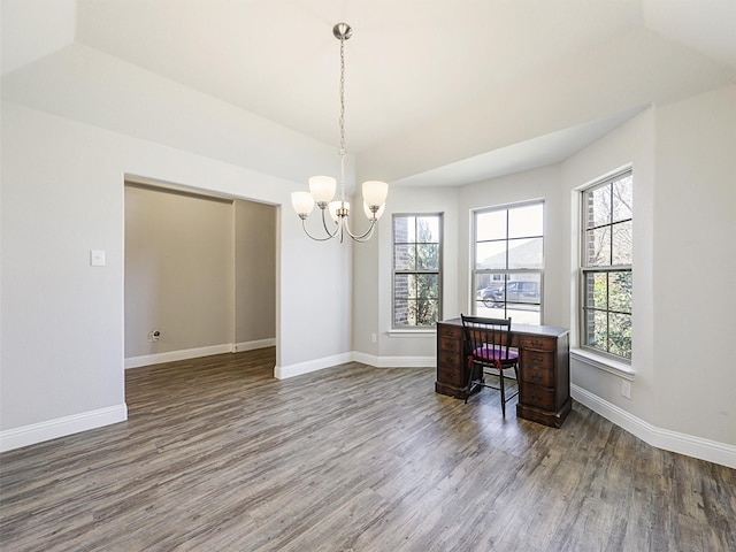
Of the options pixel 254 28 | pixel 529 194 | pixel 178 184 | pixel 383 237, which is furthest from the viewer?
pixel 383 237

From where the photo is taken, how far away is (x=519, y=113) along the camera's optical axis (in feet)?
9.11

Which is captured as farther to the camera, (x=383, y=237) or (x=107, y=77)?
(x=383, y=237)

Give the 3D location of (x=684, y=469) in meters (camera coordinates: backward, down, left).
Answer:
(-2.07, 1.25, -2.05)

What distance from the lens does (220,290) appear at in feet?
17.4

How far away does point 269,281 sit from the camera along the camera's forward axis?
19.2 ft

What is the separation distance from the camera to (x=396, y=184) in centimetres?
427

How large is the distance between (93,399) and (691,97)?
5058 mm

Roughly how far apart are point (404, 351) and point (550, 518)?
9.16 ft

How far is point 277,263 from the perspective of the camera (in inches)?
155

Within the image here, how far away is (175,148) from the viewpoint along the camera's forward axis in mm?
3047

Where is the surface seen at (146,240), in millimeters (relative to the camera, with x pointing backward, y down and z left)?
(-4570, -500, 3157)

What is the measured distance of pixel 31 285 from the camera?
2.38 metres

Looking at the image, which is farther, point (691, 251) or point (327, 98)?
point (327, 98)

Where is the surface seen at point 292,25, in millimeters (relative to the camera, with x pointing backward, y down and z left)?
(-2061, -1608, 484)

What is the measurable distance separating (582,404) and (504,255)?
1.79 metres

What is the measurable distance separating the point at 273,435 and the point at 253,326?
11.0 ft

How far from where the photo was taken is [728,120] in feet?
6.95

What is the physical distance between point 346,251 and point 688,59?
3663 millimetres

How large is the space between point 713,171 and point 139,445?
176 inches

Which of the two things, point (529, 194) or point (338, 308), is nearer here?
point (529, 194)

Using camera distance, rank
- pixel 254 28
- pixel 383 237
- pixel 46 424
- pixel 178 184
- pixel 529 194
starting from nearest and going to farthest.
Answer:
pixel 254 28 < pixel 46 424 < pixel 178 184 < pixel 529 194 < pixel 383 237

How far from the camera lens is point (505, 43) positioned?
2.20 metres
